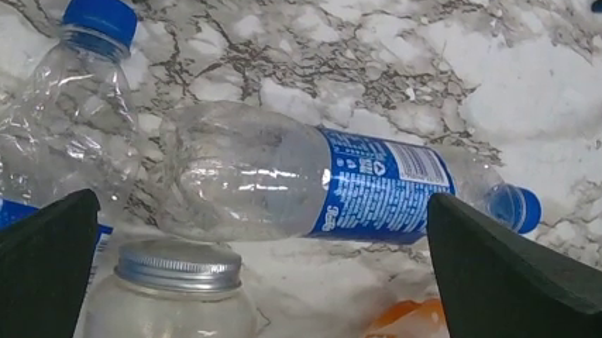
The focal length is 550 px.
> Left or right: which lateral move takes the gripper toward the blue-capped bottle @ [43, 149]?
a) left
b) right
a)
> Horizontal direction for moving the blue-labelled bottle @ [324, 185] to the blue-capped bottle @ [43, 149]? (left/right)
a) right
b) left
b)
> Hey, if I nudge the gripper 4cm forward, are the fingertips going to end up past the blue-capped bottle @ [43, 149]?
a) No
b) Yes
a)
